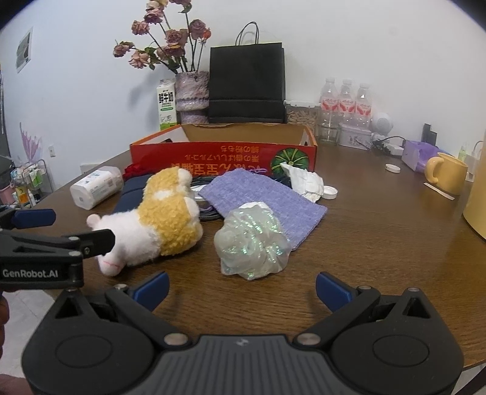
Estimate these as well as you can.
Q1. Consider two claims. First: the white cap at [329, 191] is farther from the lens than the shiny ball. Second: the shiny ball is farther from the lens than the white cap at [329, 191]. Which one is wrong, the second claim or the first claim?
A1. the second claim

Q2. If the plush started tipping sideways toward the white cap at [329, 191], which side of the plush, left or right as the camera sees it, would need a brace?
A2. right

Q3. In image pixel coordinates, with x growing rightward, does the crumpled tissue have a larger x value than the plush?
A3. yes

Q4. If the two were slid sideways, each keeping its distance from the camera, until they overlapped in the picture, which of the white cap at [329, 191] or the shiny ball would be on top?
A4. the shiny ball

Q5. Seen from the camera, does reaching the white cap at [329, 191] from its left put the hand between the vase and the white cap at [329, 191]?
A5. yes

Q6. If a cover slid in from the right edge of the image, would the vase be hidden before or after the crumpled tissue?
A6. after

